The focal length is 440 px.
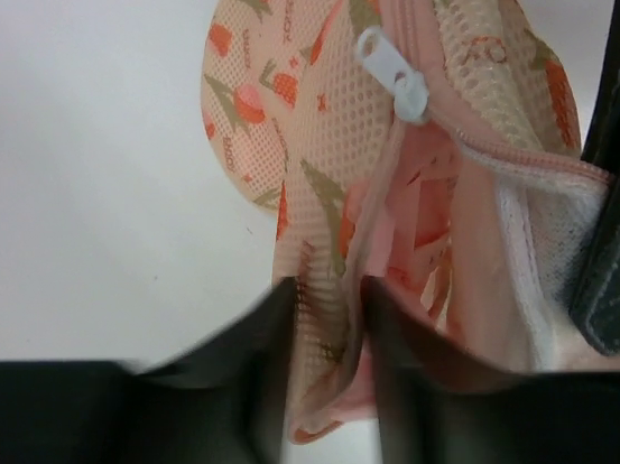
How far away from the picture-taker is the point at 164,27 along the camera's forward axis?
31.1cm

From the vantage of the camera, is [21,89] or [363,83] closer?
[363,83]

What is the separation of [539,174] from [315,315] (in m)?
0.077

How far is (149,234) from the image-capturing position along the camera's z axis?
1.089ft

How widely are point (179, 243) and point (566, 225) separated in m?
0.287

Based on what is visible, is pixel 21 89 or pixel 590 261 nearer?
pixel 590 261

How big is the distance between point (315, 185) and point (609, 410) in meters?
0.108

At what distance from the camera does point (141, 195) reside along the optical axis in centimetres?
33.0

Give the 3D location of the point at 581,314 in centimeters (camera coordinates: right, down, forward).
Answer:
(5.0, 1.5, 7.8)

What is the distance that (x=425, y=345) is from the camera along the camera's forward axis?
0.086 meters

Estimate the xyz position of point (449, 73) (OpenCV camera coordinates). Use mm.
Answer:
(30, -35, 94)

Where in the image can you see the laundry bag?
(289, 109)

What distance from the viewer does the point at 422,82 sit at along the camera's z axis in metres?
0.095

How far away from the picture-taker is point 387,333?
0.095m

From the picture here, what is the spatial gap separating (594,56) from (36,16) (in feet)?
1.279

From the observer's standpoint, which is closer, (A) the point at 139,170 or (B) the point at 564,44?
(B) the point at 564,44

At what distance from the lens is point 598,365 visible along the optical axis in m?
0.084

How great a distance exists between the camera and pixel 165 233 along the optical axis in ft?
1.076
